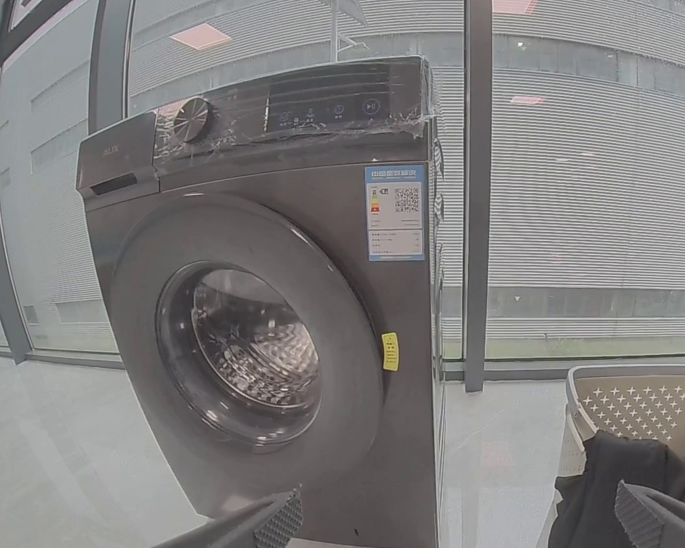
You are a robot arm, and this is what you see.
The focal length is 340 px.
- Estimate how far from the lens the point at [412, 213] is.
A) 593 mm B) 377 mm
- B
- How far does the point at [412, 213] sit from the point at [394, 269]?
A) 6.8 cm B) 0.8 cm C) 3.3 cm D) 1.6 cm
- A
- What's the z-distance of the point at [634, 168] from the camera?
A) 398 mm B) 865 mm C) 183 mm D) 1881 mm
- B
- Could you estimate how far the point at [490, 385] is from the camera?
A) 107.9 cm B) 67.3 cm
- A
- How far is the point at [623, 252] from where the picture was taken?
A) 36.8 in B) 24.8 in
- A
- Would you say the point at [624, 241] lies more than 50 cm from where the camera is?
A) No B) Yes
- B
